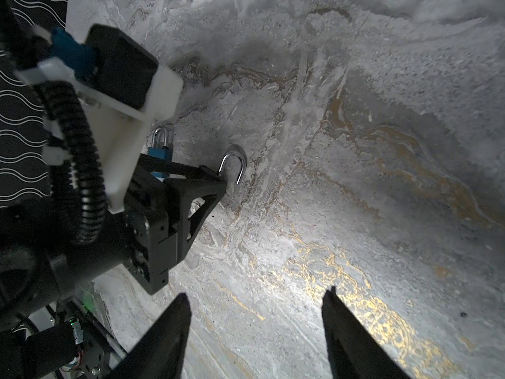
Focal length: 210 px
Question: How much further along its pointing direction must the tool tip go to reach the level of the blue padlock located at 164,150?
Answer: 0.19 meters

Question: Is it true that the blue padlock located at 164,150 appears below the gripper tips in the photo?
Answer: no

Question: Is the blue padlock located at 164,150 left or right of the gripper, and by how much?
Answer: left by 0.11 meters

